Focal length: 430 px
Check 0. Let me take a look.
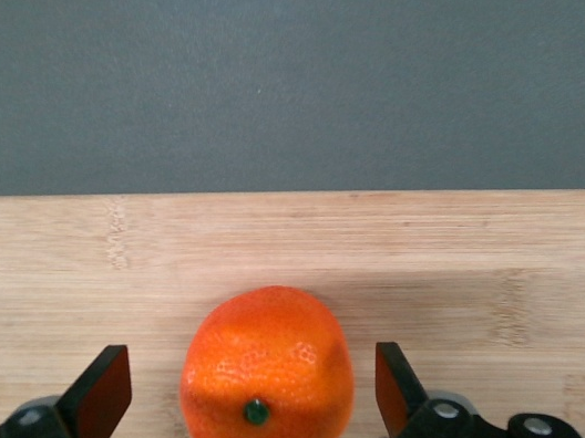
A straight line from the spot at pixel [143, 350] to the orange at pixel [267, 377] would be 3.5 in long.
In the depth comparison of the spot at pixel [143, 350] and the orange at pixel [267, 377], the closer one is the orange at pixel [267, 377].
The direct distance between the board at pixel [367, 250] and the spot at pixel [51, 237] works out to 5.9 in.
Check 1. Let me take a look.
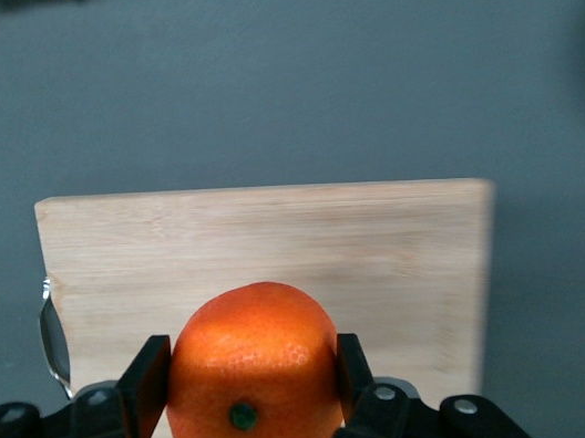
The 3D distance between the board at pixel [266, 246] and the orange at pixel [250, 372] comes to 7.2 in.
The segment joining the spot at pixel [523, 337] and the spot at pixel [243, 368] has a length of 11.8 in.
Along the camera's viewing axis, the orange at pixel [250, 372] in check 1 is 5.4 in out.
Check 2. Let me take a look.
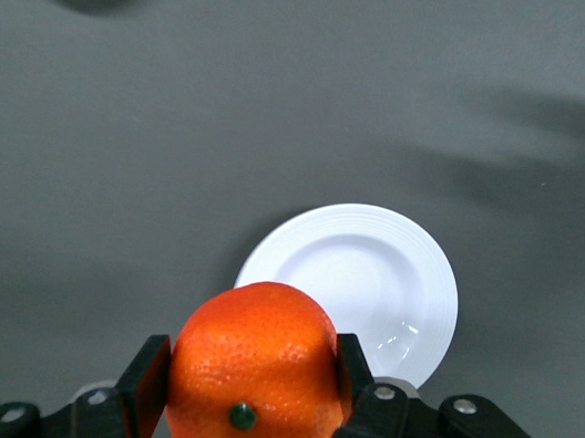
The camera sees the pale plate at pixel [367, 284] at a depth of 17.5 in.
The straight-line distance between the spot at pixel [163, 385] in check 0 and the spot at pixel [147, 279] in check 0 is 2.1 in.
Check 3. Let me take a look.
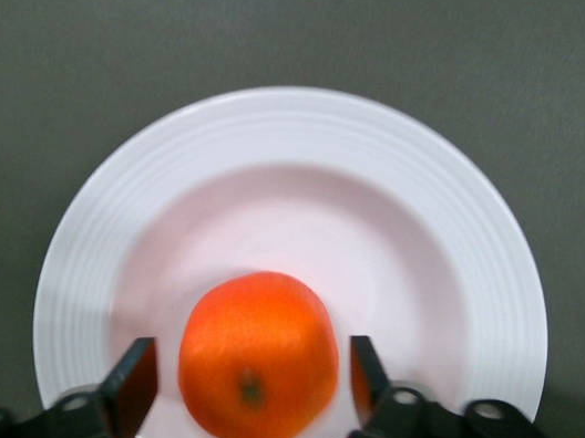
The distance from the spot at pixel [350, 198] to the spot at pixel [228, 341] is 3.3 in.
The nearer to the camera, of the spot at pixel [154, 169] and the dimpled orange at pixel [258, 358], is the dimpled orange at pixel [258, 358].
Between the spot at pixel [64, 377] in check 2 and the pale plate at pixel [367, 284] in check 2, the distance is 12.8 in.
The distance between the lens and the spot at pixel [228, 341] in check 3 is 5.9 in.
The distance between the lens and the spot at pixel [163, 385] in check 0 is 8.2 in.
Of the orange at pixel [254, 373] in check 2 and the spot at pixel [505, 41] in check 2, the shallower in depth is the orange at pixel [254, 373] in check 2.
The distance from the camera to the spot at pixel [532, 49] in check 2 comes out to 16.5 in.
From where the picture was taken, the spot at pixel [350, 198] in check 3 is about 7.7 in away.
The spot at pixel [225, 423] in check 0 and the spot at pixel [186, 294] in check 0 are 2.8 in apart.
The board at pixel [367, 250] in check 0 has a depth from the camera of 7.8 in.
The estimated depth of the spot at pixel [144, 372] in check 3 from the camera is 5.6 in.
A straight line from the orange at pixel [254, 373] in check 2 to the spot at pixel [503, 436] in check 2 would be 2.8 in long.
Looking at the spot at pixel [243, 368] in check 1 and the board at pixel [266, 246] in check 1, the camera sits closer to the spot at pixel [243, 368] in check 1.
